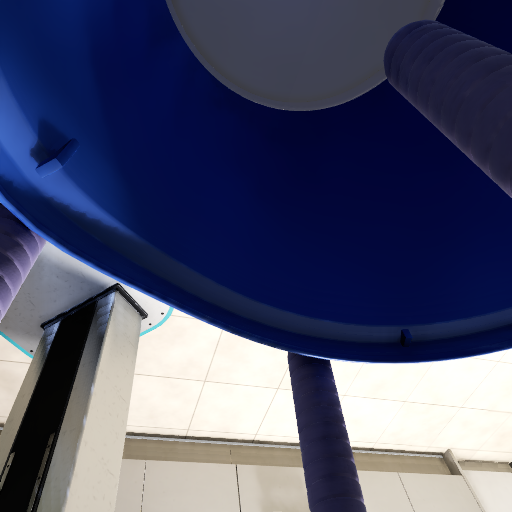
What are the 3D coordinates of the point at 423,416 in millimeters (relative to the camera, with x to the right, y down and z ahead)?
(847, 811, 2118)

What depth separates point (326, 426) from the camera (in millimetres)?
139

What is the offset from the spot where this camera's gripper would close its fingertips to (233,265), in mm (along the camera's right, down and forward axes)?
(-6, 16, 13)

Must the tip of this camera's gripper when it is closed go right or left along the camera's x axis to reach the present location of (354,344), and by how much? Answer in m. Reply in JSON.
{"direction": "right", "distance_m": 0.040}

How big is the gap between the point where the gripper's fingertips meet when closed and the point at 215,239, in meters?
0.022

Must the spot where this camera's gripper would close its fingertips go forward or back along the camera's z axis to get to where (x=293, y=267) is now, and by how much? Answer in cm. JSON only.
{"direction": "forward", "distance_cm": 3.4}

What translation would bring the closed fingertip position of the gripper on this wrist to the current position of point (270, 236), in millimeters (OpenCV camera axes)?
(9, 4, 44)

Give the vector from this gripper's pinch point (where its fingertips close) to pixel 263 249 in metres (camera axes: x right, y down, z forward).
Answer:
(0.005, 0.010, 0.033)

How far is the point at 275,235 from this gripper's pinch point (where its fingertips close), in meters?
0.048

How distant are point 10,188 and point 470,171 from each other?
0.713 feet

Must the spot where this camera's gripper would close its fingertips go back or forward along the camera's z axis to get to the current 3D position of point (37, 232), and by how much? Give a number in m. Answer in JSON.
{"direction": "back", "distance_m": 0.034}

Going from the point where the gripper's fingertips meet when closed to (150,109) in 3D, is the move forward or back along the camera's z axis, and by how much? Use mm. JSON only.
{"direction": "forward", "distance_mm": 38}

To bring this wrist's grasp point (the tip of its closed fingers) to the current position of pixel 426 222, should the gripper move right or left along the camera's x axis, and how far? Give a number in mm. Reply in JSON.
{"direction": "right", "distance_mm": 89}

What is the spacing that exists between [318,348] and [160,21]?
218 mm

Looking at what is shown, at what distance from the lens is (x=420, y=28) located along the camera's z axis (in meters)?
0.095

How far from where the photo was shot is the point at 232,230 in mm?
171

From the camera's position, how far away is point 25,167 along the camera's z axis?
0.358ft

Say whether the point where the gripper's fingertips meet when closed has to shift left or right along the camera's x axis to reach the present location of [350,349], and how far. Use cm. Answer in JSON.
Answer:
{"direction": "right", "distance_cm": 3.8}

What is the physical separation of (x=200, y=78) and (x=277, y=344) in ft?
0.686

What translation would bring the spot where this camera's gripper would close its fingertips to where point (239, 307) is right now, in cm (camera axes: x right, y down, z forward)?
(-0.3, 3.0, 0.4)
